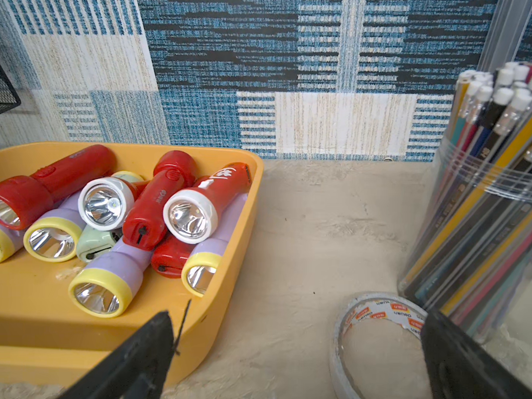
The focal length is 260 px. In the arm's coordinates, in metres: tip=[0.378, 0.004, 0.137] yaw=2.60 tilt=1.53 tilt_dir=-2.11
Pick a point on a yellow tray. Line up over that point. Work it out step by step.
Yellow tray: pixel (14, 332)
Where the gripper would land: below the picture
Offset right in the picture ≈ -0.238 m
Offset up in the picture ≈ 0.072 m
Picture right, in the arm's axes = (cos(yaw), sin(yaw)) = (cos(2.60), sin(2.60)) = (-0.857, 0.516)
Picture up, in the arm's axes = (-sin(yaw), cos(yaw)) = (-0.516, -0.857)
Move = offset right × picture right + offset up × picture up = -0.238 × (-0.857, 0.516) + 0.072 × (-0.516, -0.857) = (0.167, -0.185) m
Target = tip + move = (0.378, 0.004) + (0.167, -0.185) = (0.545, -0.181) m
Length of the move = √(0.167² + (-0.185)²) = 0.249 m
Already lined up (within 0.02 m)? 0.249 ≥ 0.02, so no
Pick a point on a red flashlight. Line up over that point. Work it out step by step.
Red flashlight: pixel (174, 172)
Where the gripper would land: below the picture
Offset right in the picture ≈ -0.143 m
Offset up in the picture ≈ 0.202 m
Picture right, in the arm's axes = (cos(yaw), sin(yaw)) = (cos(2.60), sin(2.60)) = (-0.857, 0.516)
Picture up, in the arm's axes = (-sin(yaw), cos(yaw)) = (-0.516, -0.857)
Move = offset right × picture right + offset up × picture up = -0.143 × (-0.857, 0.516) + 0.202 × (-0.516, -0.857) = (0.018, -0.247) m
Target = tip + move = (0.378, 0.004) + (0.018, -0.247) = (0.396, -0.243) m
Length of the move = √(0.018² + (-0.247)²) = 0.248 m
Already lined up (within 0.02 m)? 0.248 ≥ 0.02, so no
